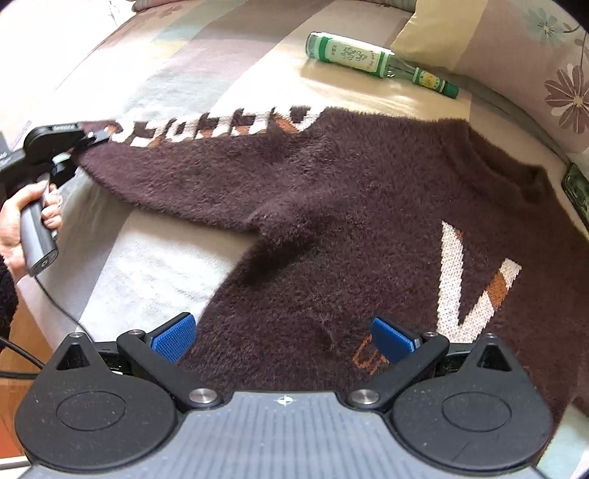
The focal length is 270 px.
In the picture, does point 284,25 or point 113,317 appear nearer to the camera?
point 113,317

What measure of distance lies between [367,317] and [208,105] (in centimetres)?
35.2

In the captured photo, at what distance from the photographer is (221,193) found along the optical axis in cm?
29.4

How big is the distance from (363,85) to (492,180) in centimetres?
21.8

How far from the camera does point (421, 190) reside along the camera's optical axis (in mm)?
254

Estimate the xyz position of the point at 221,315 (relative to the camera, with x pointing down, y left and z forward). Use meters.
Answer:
(0.061, 0.059, 0.242)

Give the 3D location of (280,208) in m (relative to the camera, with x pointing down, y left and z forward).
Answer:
(-0.038, 0.005, 0.256)

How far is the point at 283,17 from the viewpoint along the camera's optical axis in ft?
1.357

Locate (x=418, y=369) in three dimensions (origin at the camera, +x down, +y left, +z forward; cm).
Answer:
(3.4, -3.8, 6.5)

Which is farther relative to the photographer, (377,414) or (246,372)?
(246,372)

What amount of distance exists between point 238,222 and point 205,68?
0.337 m

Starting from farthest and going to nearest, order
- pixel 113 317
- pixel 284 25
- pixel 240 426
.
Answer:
1. pixel 284 25
2. pixel 113 317
3. pixel 240 426

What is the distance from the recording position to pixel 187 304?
0.258m

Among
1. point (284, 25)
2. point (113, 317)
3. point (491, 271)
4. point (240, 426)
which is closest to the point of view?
point (240, 426)

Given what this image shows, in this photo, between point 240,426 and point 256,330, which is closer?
point 240,426

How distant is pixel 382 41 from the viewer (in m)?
0.328

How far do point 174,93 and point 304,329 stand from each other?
16.84 inches

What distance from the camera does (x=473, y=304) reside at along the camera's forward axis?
20.9cm

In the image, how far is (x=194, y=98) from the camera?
1.205 ft

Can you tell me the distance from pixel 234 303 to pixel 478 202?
0.902 feet

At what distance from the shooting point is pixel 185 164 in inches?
12.38

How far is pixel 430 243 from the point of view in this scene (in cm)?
23.6
